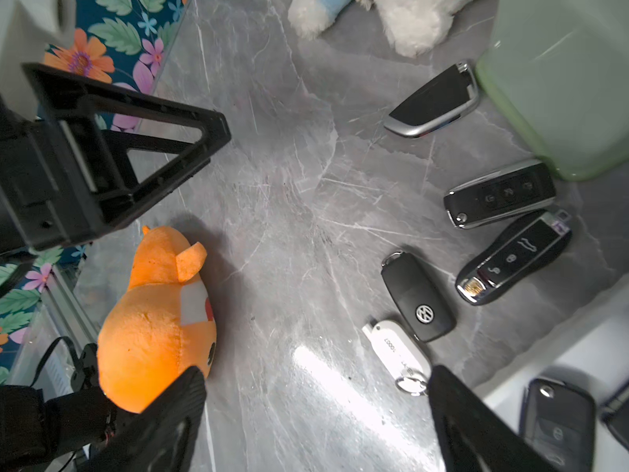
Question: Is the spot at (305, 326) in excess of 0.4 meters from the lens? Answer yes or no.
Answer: no

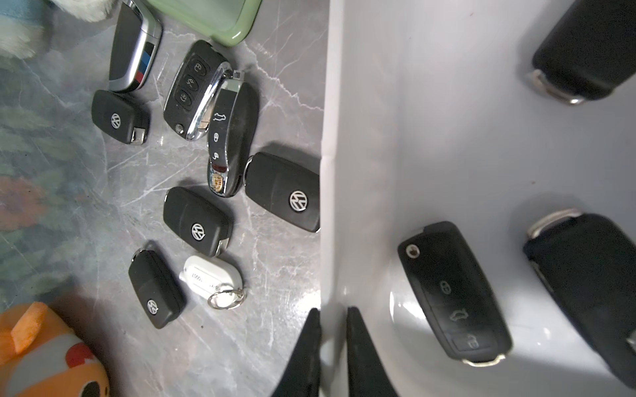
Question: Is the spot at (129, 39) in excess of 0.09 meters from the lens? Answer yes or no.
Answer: yes

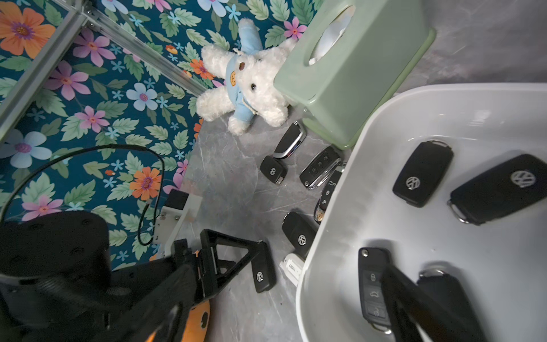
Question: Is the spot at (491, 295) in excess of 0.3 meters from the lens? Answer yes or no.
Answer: no

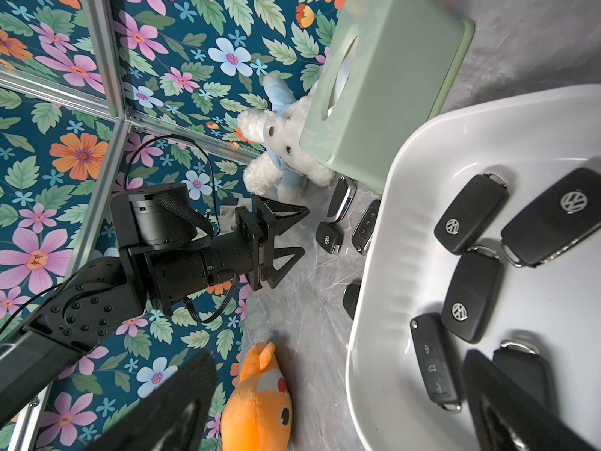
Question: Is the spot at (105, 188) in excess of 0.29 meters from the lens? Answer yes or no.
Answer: yes

